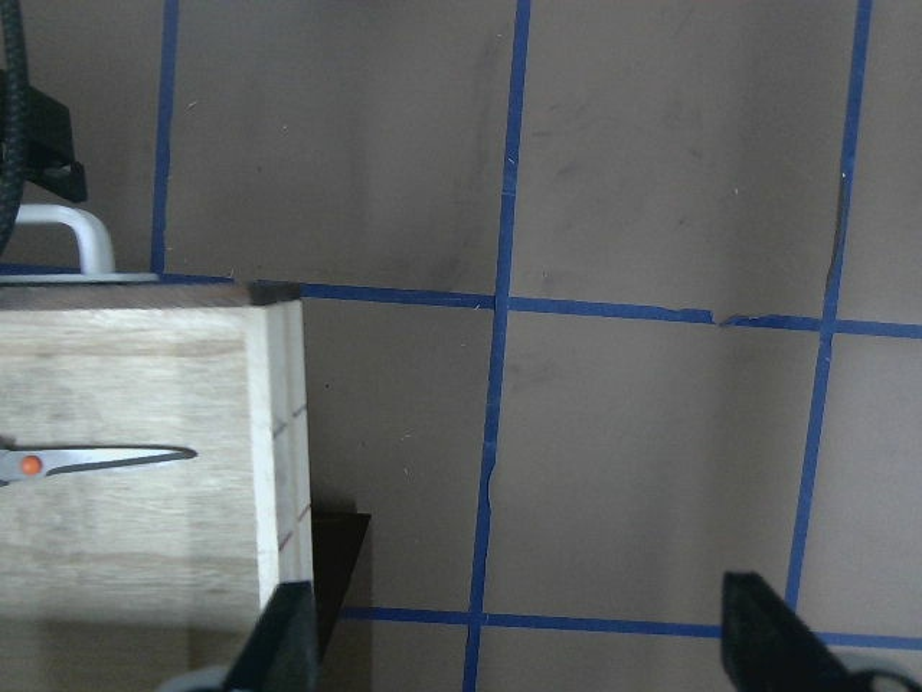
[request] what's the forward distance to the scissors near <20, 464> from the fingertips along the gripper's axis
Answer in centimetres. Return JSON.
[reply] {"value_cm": 17.0}
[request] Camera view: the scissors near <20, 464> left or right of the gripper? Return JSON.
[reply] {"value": "left"}
